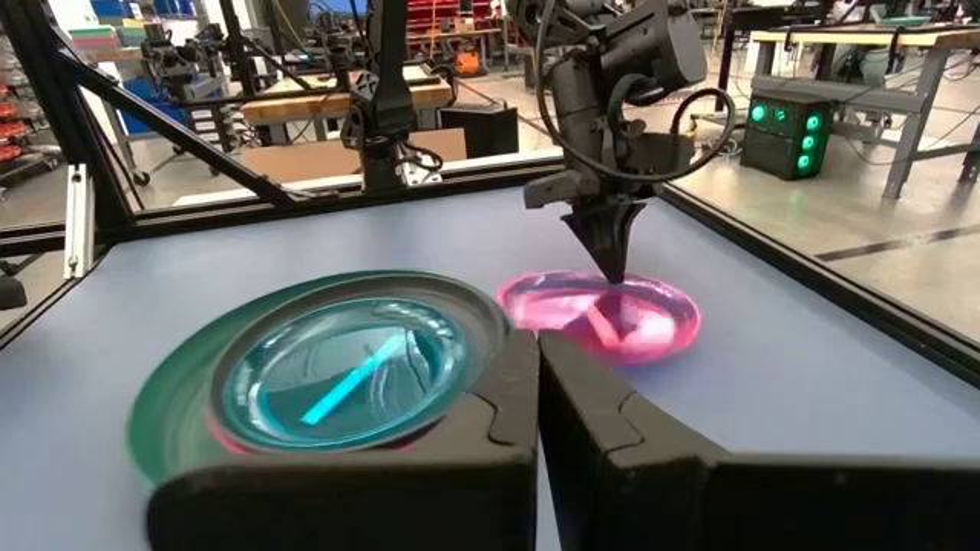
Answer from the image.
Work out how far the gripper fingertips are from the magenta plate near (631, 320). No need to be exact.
~13 inches
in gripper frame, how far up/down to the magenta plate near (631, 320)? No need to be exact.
down 5 inches
